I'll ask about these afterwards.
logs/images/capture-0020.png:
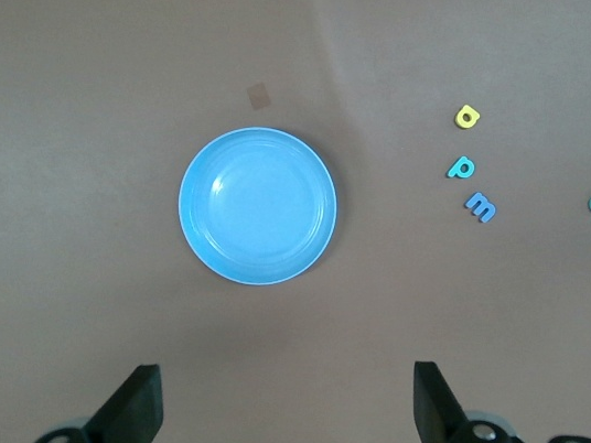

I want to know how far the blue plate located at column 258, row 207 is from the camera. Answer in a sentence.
The camera's distance to the blue plate located at column 258, row 207 comes out to 55.4 cm.
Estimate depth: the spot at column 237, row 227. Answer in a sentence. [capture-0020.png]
The photo places the spot at column 237, row 227 at a depth of 55.9 cm.
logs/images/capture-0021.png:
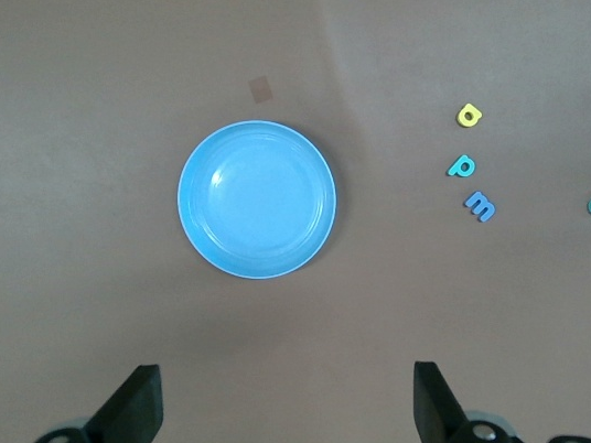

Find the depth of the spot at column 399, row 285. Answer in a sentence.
From the lens, the spot at column 399, row 285 is about 56.1 cm away.
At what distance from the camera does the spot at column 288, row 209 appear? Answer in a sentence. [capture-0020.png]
Looking through the camera, the spot at column 288, row 209 is about 55.2 cm away.
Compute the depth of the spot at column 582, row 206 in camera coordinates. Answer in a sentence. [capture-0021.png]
Along the camera's viewing axis, the spot at column 582, row 206 is 53.0 cm out.
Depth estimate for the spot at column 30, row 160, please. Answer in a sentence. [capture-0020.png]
The camera sees the spot at column 30, row 160 at a depth of 57.3 cm.
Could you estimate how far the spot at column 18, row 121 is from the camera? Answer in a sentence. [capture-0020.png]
The z-distance from the camera to the spot at column 18, row 121 is 56.7 cm.
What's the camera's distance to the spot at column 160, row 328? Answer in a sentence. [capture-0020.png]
The spot at column 160, row 328 sits 59.2 cm from the camera.
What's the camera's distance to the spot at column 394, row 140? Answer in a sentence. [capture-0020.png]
The camera's distance to the spot at column 394, row 140 comes out to 53.6 cm.
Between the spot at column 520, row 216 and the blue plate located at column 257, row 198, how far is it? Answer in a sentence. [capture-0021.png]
From the blue plate located at column 257, row 198 to the spot at column 520, row 216 it is 34.1 cm.
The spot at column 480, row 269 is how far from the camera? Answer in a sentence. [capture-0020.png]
Looking through the camera, the spot at column 480, row 269 is about 55.0 cm away.
